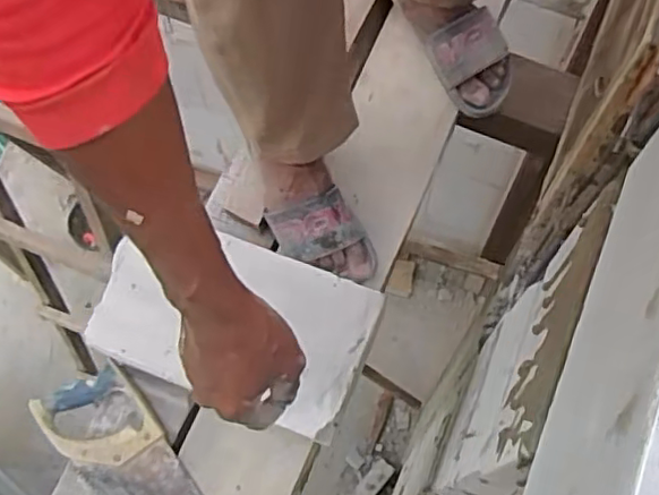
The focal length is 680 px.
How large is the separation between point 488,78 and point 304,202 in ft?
1.14

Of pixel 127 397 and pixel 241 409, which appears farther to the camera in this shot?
pixel 127 397

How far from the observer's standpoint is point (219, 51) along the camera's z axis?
0.67 m

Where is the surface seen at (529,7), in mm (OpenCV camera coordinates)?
(471, -560, 1635)

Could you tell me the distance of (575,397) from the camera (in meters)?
0.40

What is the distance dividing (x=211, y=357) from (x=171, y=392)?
1.541 ft

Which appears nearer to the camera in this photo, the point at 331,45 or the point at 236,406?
the point at 236,406

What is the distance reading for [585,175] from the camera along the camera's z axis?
0.70m

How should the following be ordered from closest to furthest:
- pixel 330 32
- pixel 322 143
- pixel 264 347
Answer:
1. pixel 264 347
2. pixel 330 32
3. pixel 322 143

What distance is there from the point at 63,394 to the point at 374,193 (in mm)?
501

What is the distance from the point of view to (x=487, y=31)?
1001mm

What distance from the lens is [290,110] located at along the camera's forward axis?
77.9cm

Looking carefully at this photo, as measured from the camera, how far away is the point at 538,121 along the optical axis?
118.3 cm

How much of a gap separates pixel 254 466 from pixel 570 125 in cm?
64.3

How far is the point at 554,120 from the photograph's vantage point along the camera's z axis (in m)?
1.17

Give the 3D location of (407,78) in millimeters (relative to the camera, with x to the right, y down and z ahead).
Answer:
(117, -250, 1042)

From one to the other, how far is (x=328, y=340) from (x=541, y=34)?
3.807ft

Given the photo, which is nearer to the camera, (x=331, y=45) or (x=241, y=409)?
(x=241, y=409)

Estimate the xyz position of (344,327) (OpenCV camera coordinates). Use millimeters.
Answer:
(19, 101, 842)

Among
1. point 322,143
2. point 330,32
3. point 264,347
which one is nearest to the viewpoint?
point 264,347

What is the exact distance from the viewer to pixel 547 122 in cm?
117.1

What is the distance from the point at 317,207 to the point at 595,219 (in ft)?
1.40

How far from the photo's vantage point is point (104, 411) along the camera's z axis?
914 mm
